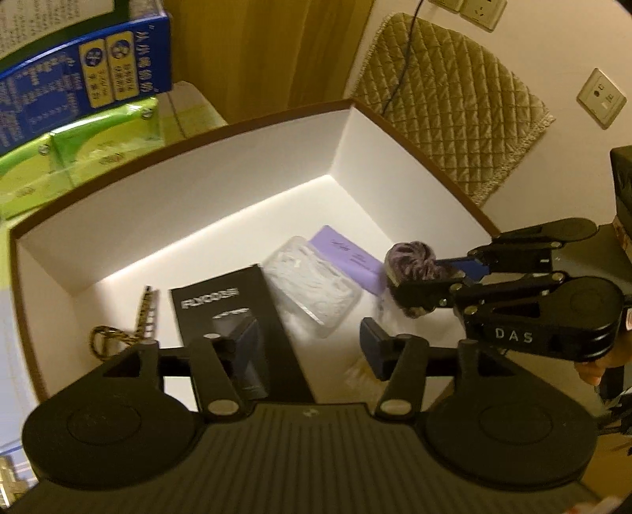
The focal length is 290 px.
What is the distance between the camera and the spot at x=373, y=79? [mm]
589 mm
What is the distance between the camera and the spot at x=444, y=273? [mm]
192 mm
What is the distance between the camera and the spot at x=278, y=481? [mm]
40 mm
What is the distance between the camera and the spot at x=321, y=60? [mm]
617 mm
What is the distance between the camera and the spot at x=480, y=155? [mm]
486 mm
What is the distance between the camera and the spot at x=182, y=211? [mm]
249 mm
The spot at x=121, y=242 is how far from the camera? [mm]
220 mm
